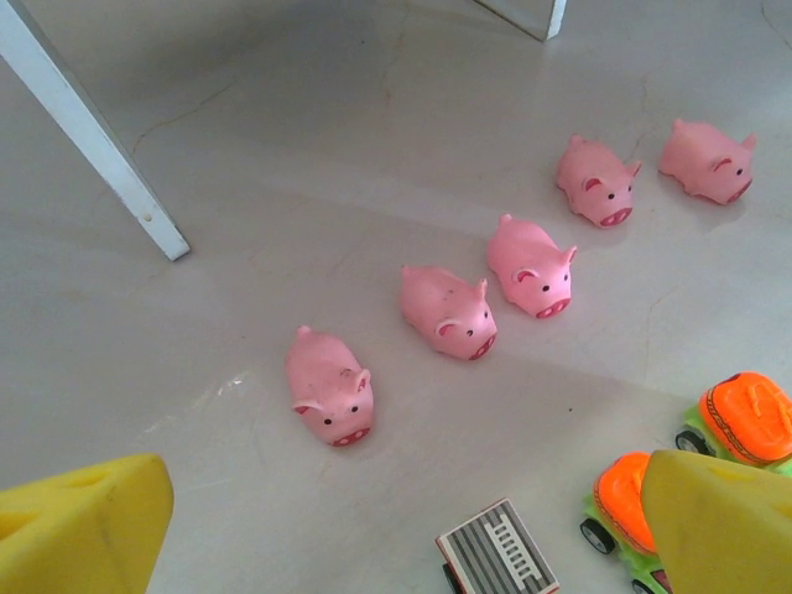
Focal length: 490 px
Prompt: Sweeping left in the camera image, does the gripper travel away from or toward the orange-topped car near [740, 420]?
Response: away from

Prompt: If I widen the canvas only on the side opposite where the orange-topped car lies relative to the gripper, do I extend the left or right edge?
Response: left

